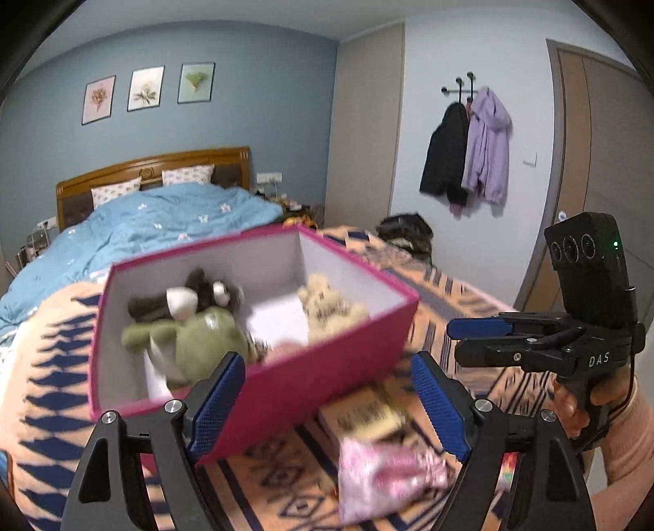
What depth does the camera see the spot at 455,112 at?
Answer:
45 in
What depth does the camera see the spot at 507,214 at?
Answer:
45 in
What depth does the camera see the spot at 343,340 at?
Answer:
7 in
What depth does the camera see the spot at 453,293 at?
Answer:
18 in
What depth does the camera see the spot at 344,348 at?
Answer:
8 in
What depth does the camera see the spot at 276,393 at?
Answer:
7 in
